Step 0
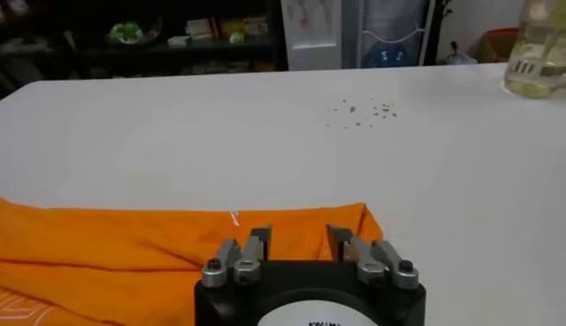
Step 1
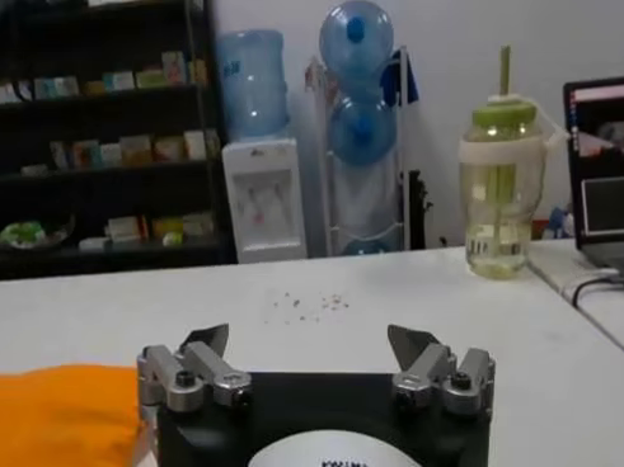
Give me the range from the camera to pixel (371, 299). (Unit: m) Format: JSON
{"answer_m": 0.570}
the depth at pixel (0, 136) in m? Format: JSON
{"answer_m": 1.985}
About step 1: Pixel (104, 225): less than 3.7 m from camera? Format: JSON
{"answer": true}
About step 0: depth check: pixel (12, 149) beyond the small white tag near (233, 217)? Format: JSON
{"answer": true}
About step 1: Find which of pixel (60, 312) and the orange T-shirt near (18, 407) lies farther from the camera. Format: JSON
{"answer": "pixel (60, 312)"}
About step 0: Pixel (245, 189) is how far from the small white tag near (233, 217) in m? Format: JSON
{"answer_m": 0.049}
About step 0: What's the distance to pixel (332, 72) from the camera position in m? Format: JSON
{"answer_m": 0.609}
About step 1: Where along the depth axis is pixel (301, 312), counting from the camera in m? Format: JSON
{"answer_m": 0.552}
